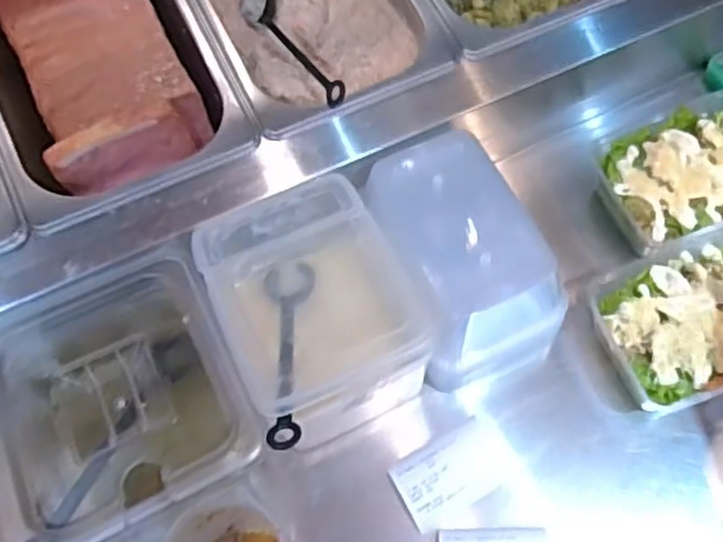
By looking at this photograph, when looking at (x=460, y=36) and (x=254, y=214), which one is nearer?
(x=254, y=214)

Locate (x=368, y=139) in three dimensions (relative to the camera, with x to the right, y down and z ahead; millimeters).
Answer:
(7, -102, 566)

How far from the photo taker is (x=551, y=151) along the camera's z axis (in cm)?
68.6

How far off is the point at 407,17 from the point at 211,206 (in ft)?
0.759

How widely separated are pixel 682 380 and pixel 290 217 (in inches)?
12.21

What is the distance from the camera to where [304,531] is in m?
0.580

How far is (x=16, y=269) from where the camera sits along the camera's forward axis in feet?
1.764

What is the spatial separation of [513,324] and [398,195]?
5.12 inches

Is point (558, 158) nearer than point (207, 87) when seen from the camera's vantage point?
No

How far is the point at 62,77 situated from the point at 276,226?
20.3 cm

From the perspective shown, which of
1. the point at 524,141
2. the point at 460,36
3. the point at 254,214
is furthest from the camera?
the point at 524,141

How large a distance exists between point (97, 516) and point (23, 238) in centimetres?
19.6

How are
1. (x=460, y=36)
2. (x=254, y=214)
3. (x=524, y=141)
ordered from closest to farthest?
(x=254, y=214) → (x=460, y=36) → (x=524, y=141)

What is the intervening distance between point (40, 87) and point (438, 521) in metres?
0.429

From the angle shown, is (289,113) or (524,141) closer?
(289,113)

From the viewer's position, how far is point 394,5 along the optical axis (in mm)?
627

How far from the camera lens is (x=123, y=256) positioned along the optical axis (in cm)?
54.6

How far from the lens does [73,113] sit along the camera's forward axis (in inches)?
22.17

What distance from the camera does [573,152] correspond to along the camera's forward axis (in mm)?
687

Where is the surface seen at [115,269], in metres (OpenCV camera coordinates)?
(-0.171, -0.003, 0.545)

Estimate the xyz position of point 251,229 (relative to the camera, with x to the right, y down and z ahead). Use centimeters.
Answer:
(-7.5, -3.0, 53.0)

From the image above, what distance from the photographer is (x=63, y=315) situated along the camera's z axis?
1.762ft

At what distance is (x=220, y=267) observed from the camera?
1.710 feet
